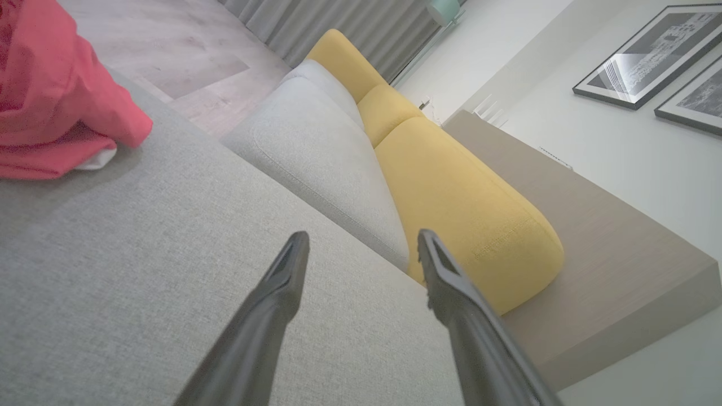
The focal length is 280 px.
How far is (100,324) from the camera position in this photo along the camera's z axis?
0.158 m

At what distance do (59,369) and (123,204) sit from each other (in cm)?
12.8

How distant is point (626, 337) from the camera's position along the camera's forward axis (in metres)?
0.687

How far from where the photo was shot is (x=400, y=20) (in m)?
3.318

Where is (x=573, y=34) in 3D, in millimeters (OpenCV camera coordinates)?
(1303, -1113, 1617)

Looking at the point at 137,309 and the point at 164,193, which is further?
the point at 164,193

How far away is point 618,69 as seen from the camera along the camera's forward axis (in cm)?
123.3

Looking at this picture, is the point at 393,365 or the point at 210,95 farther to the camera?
the point at 210,95

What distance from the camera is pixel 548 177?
106.3 centimetres

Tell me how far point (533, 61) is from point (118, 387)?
2270 mm

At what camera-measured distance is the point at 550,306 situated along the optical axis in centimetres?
80.7

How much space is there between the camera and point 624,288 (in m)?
0.699

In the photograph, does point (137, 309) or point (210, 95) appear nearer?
point (137, 309)

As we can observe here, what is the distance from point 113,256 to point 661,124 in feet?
5.146

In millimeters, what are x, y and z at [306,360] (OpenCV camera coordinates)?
(-49, 129, 245)

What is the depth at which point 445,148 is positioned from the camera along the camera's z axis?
1154 mm

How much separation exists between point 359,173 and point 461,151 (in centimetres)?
49.7
